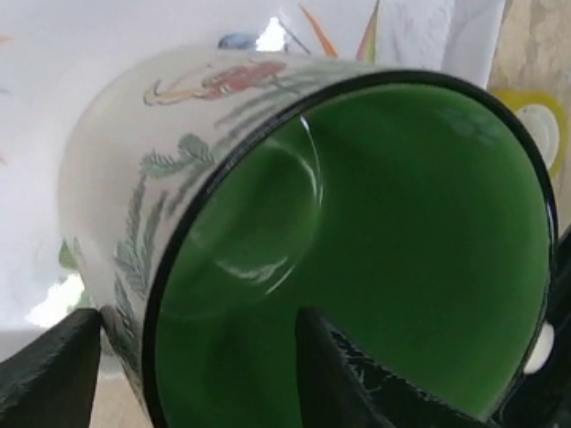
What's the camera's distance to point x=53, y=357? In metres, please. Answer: Roughly 0.103 metres.
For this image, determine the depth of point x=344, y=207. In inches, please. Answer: Roughly 8.0 inches.
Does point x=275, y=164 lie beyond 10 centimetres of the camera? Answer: Yes.
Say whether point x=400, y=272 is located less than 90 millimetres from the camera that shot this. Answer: No.
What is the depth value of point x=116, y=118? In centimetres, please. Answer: Roughly 16.7 centimetres.
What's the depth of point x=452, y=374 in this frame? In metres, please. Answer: Roughly 0.162 metres.
